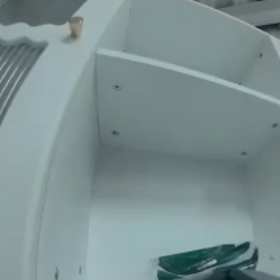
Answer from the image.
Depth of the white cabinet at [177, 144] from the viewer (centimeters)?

44.3 cm, roughly.

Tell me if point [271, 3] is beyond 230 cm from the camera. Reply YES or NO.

NO.

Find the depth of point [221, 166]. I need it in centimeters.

The camera is 47.5 cm from point [221, 166].

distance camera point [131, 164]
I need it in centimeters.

Maybe 45.7 cm.

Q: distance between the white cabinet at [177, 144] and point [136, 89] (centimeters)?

It comes to 17.2 cm.

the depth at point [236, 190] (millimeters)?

It's roughly 442 mm from the lens.

